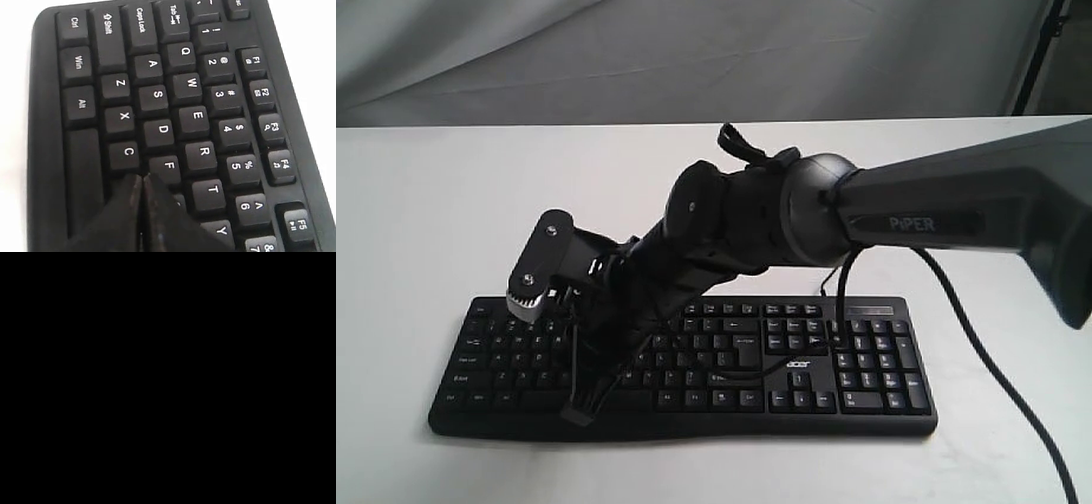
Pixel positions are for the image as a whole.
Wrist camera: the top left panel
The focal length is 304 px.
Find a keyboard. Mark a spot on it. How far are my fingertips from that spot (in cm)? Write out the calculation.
Where the fingertips would meet: at (142, 212), depth ≈ 12.0 cm
Keyboard: at (188, 115), depth ≈ 15.8 cm
Forward = object depth - fingertip depth = 15.8 - 12.0 = 3.8 cm
Right of the fingertips ≈ 2.4 cm
Down from the fingertips ≈ -4.0 cm
Distance = sqrt(forward^2 + right^2 + down^2) = sqrt(3.8^2 + 2.4^2 + (-4.0)^2) = 6.0 cm
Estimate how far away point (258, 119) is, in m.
0.157
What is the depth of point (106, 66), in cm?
16.6
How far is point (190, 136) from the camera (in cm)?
15.6
